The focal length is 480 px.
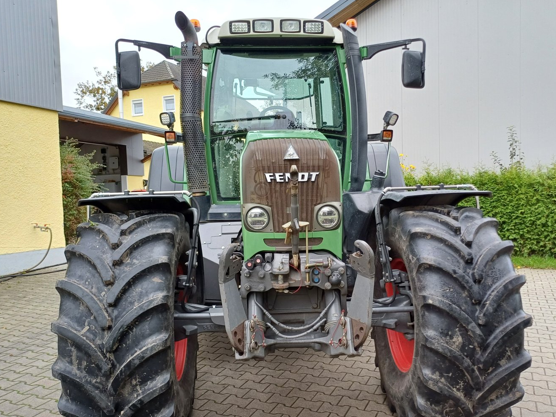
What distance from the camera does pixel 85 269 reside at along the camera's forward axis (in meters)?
2.55

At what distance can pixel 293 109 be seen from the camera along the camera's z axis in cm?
366

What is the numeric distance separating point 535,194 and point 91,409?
841cm

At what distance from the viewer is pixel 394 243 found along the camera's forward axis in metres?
2.93

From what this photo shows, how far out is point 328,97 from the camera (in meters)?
3.69

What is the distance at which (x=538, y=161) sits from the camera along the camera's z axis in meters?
10.6

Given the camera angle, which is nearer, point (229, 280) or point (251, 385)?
point (229, 280)

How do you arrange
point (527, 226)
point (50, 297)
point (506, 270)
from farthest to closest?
point (527, 226) > point (50, 297) > point (506, 270)

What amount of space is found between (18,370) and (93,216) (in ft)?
7.31

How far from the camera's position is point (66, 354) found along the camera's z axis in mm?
2392

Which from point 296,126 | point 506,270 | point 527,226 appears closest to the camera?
point 506,270

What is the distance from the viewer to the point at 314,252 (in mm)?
2791

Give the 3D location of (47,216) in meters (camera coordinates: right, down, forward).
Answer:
(-4.30, 0.15, 9.10)

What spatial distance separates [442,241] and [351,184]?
116cm

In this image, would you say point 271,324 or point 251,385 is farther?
point 251,385

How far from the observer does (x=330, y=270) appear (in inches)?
104

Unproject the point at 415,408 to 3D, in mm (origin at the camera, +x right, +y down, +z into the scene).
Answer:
(726, 1060, 2521)

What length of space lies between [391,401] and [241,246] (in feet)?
4.49

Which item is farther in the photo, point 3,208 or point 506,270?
point 3,208

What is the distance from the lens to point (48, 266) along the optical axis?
8.98 metres

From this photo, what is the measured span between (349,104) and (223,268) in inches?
68.8

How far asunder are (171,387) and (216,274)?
3.23 feet

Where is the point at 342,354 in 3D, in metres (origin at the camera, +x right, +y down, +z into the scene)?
(0.33, 0.76, 2.50)
